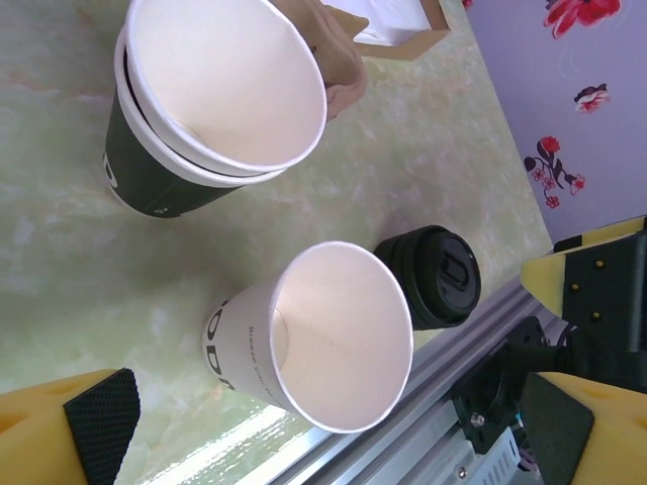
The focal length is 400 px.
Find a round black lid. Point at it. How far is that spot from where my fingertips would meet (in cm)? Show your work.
Where the fingertips would meet: pixel (328, 366), depth ≈ 9.5 cm
Round black lid: pixel (448, 275), depth ≈ 32.1 cm
Ahead = object depth − fingertip depth = 32.1 − 9.5 = 22.6 cm
Right of the fingertips ≈ 10.0 cm
Down from the fingertips ≈ -0.3 cm
Straight-line distance = √(ahead² + right² + down²) = √(22.6² + 10.0² + (-0.3)²) = 24.7 cm
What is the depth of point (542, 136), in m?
0.64
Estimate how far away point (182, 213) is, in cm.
24.1
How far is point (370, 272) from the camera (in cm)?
21.3
